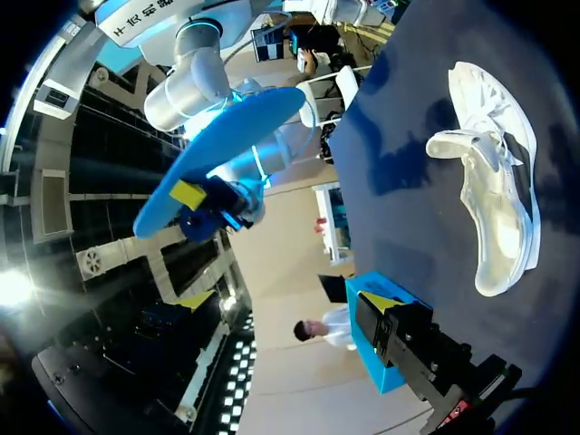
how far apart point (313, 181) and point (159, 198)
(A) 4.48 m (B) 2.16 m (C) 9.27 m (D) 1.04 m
(B)
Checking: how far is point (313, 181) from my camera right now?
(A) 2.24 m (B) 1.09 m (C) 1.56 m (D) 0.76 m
(A)
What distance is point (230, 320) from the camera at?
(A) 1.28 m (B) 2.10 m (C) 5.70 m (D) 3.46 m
(C)
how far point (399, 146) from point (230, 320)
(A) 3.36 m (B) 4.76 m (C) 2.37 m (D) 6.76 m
(D)
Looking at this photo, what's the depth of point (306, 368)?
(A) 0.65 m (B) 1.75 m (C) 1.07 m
(B)
